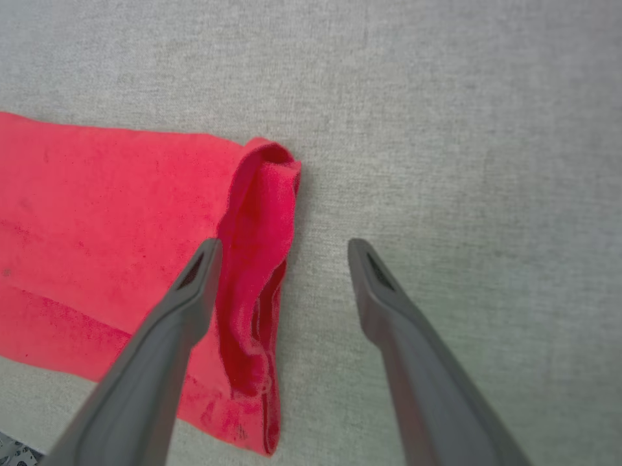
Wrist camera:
**Is the spot at (55,163) nearer to the point the photo was taken from than the spot at (612,334)? Return a boolean.**
False

**Along the viewing direction, how far away is the spot at (202,393)? In millimetres, please.**
Approximately 143 mm.

**For the spot at (411,417) and the spot at (236,279), whose distance to the camera is larger?**
The spot at (236,279).

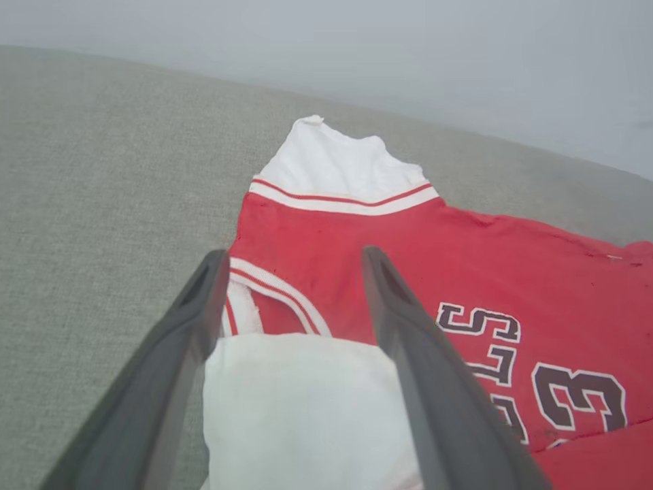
**Is the spot at (507,135) nearer to the point the photo was taken from than the spot at (223,373)? Return a boolean.**
False

**Along the viewing direction, how far away is the spot at (252,265)? In millimetres, please.**
Approximately 228 mm.

**For the spot at (461,176) and the spot at (239,52), whose distance to the camera is larger?**
The spot at (239,52).

